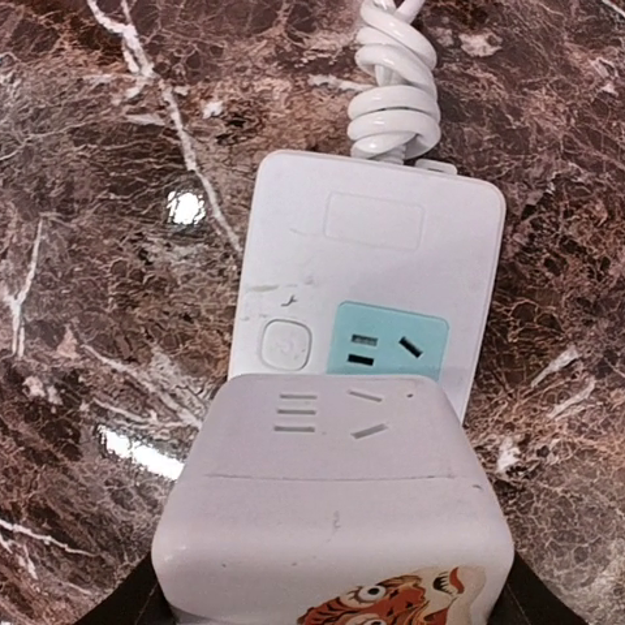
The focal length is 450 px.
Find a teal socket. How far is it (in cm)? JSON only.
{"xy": [387, 341], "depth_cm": 13.4}
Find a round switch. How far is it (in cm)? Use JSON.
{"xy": [283, 347], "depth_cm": 13.9}
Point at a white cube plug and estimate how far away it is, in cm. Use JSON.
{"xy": [326, 514], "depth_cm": 6.1}
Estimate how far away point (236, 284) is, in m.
0.170
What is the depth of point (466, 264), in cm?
12.9
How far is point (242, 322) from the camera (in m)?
0.139
